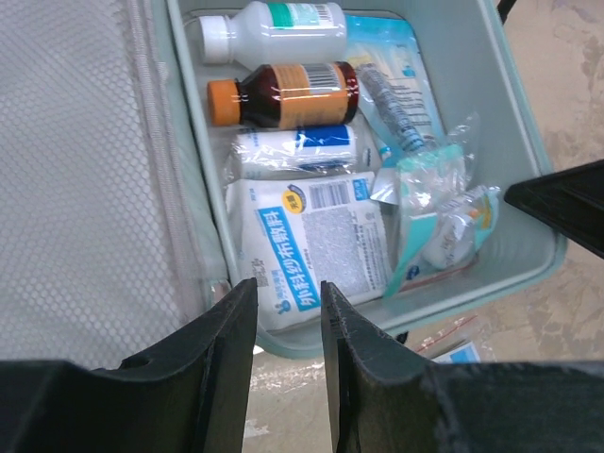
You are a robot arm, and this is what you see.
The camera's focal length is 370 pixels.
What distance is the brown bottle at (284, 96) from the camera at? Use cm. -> 23.6
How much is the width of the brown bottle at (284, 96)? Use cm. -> 4.1
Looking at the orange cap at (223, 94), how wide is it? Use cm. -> 2.1
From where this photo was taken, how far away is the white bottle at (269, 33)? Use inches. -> 9.9
